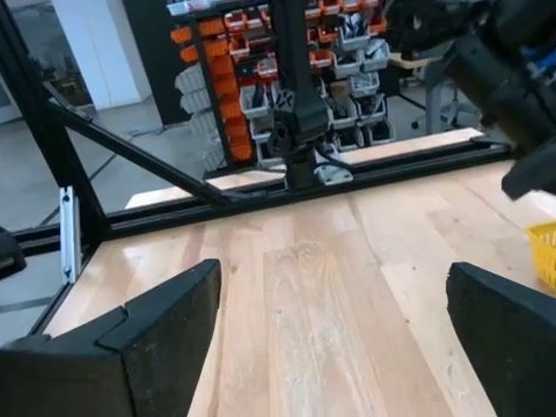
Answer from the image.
Of the point at (285,344) and the point at (49,140), the one nearer the lens is the point at (285,344).
The distance from the camera to the point at (50,207) is 296.3 centimetres.
Measured from the camera, the farther of the point at (39,198) and the point at (476,60) is the point at (39,198).
Between the point at (459,207) and the point at (518,134), the one lying at greater depth is the point at (459,207).
As the crow flies, the point at (518,134) to the point at (459,207) is 21.5 centimetres.
